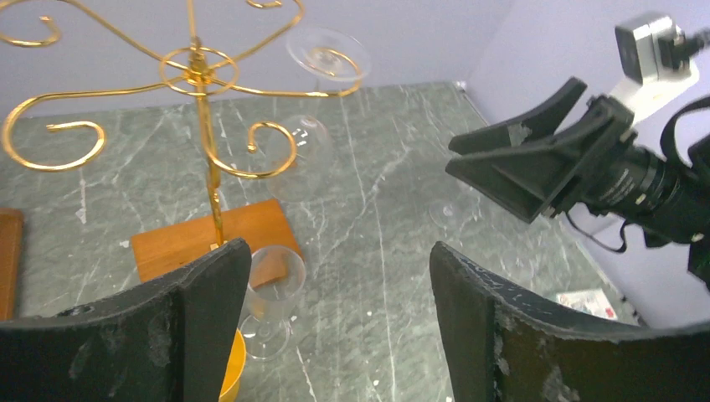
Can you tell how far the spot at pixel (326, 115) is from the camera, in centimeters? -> ~75.1cm
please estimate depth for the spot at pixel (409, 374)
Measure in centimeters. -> ~50.3cm
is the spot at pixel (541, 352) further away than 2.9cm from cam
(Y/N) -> Y
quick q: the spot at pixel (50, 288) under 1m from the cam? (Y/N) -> Y
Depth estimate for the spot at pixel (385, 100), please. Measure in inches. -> ~32.7in
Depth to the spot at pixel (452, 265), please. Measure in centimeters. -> ~11.6cm
